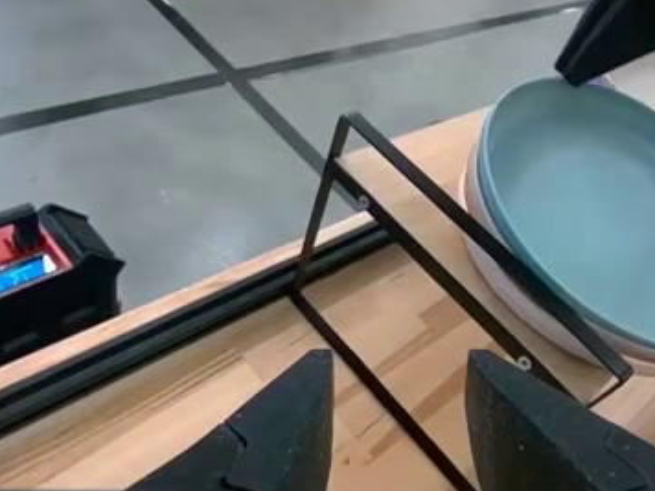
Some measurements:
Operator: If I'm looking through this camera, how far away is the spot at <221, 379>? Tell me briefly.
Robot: It's about 41.0 cm away.
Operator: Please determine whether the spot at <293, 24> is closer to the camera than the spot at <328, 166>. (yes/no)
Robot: No
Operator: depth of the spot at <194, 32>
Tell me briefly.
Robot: It's roughly 241.3 cm from the lens.
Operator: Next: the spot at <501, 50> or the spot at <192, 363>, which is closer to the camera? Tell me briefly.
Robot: Looks like the spot at <192, 363>.
